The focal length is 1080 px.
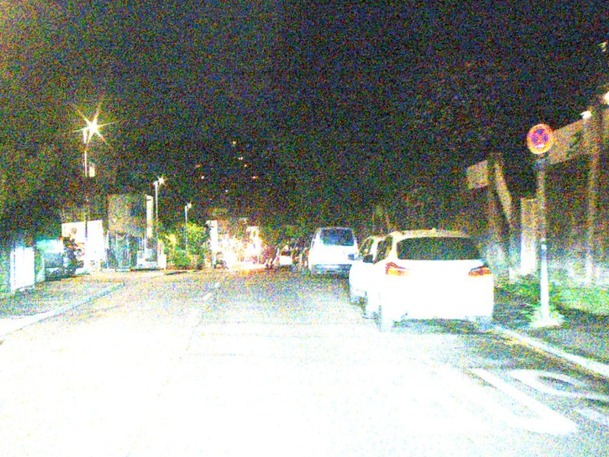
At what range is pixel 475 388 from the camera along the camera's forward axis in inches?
416

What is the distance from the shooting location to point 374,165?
45821mm

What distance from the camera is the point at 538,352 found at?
1377 cm

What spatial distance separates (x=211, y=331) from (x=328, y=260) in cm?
2230

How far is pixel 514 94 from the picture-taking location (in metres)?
31.7

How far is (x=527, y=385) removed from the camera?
35.6 feet

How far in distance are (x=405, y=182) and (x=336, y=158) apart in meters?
11.3

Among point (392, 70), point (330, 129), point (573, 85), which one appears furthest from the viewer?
point (330, 129)

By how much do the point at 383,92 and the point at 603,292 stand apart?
24.3 m

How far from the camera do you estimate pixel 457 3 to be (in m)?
37.0

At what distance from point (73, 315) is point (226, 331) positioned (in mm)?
5695

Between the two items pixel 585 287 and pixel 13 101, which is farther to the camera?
pixel 13 101

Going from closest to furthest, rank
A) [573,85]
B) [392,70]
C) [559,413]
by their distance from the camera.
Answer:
1. [559,413]
2. [573,85]
3. [392,70]

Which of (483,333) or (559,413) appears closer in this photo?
(559,413)

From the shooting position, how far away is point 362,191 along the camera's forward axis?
183ft

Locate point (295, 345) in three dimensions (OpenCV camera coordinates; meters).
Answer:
(-0.12, 1.52, 14.77)

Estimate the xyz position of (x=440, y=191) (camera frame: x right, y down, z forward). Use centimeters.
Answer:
(422, -110, 3385)

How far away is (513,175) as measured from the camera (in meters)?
30.2

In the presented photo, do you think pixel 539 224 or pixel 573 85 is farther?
pixel 573 85

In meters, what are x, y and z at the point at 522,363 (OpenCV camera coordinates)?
(2.52, 1.49, 12.65)

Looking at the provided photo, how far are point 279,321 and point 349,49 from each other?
2479 centimetres

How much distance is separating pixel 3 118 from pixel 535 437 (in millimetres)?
22173

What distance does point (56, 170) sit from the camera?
106 feet
